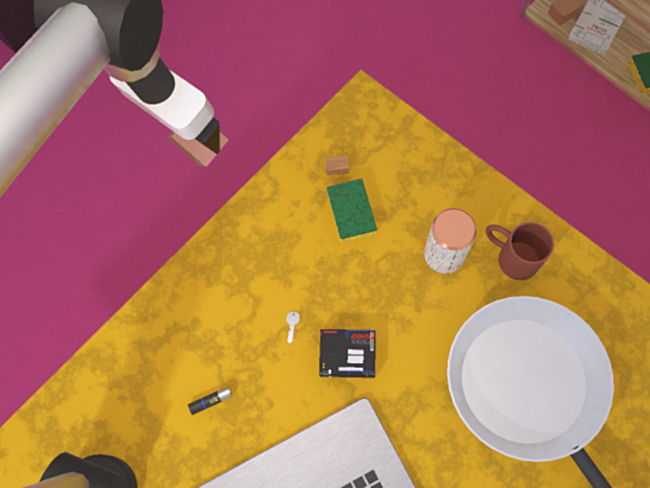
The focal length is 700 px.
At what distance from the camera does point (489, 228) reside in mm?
1083

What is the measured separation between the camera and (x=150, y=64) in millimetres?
717

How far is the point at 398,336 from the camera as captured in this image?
1.10 metres

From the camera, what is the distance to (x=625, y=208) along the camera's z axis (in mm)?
1967

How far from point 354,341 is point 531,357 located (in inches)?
10.73

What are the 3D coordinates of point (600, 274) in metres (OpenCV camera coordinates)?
(0.439, 0.049, 1.116)

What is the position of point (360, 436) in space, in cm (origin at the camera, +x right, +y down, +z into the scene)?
(5.2, 28.4, 103.6)

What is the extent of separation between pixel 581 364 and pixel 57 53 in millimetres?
849

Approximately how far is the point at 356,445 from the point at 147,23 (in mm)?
659

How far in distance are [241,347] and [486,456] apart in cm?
40.4

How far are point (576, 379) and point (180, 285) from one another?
24.95 inches

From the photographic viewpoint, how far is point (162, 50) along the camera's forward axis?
7.233 ft

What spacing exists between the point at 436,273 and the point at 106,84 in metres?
1.45

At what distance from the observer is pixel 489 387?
3.478 ft

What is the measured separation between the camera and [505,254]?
1.08 metres

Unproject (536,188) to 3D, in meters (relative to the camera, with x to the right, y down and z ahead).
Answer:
(0.603, -0.158, 1.999)

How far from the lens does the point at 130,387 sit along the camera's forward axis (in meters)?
1.09

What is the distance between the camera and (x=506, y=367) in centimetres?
106.9
